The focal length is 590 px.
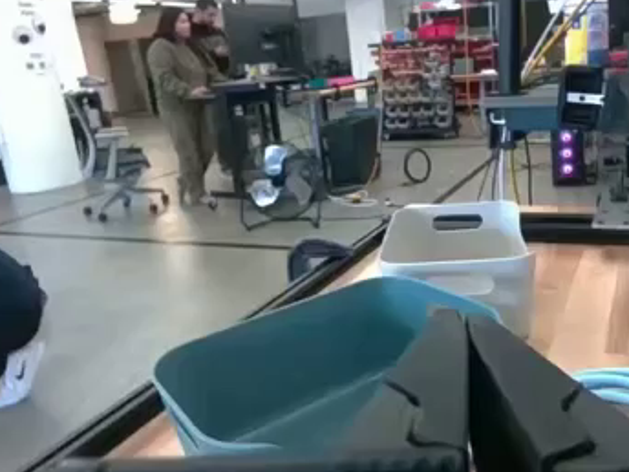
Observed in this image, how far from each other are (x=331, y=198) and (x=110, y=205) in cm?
176.4

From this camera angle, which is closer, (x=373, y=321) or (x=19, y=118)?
(x=373, y=321)

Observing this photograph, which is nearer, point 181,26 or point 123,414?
point 123,414

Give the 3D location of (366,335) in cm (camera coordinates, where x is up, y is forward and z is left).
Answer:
(-7.9, 46.7, -4.2)

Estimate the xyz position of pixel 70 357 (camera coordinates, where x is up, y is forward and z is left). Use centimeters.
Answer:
(-49.4, 259.7, 97.0)

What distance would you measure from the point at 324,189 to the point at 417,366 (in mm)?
3895

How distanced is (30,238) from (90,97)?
1361 mm

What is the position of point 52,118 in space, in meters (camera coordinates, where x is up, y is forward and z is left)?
(0.906, 4.930, 1.974)

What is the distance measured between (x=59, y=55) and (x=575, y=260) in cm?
513.6

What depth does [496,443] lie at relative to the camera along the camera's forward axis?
0.258 feet

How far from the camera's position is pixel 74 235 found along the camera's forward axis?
4.175m

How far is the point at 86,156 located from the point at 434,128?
9.279 feet

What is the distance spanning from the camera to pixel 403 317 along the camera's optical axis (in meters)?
0.470

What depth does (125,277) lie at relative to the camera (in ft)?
11.019

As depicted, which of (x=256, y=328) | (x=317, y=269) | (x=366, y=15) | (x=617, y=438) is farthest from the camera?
(x=366, y=15)

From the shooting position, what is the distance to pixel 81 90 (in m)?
5.042

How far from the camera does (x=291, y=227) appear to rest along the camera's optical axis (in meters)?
3.645

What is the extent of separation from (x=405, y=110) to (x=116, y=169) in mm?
2286

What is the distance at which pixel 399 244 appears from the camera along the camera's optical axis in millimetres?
584

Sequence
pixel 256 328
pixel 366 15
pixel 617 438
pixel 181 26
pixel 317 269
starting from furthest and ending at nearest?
pixel 366 15
pixel 181 26
pixel 317 269
pixel 256 328
pixel 617 438

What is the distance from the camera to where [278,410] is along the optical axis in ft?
1.438

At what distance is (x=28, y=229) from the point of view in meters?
4.444

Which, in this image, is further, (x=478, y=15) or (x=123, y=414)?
(x=478, y=15)
